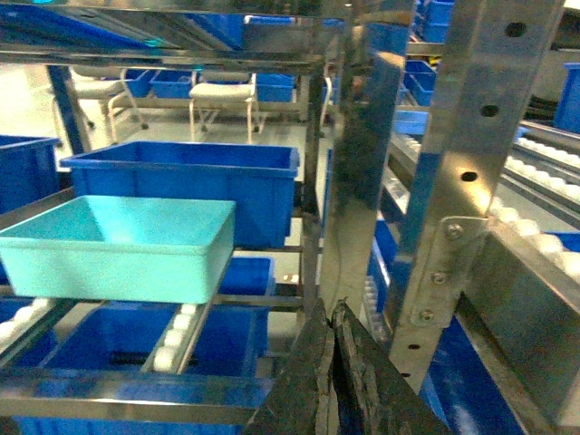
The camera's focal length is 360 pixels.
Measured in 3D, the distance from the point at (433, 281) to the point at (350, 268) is 75 mm.
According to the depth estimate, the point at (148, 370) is 441 mm from the camera.
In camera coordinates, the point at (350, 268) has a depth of 344 mm.
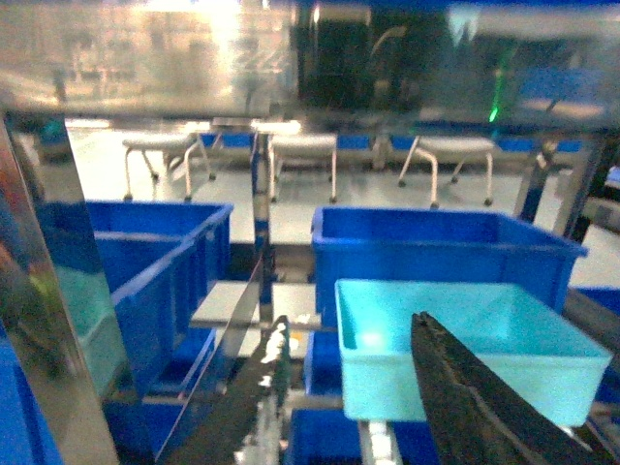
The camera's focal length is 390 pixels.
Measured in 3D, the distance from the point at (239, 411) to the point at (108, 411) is 223 mm.
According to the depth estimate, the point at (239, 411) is 68 mm from the camera.
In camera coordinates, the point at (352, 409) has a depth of 512 mm.
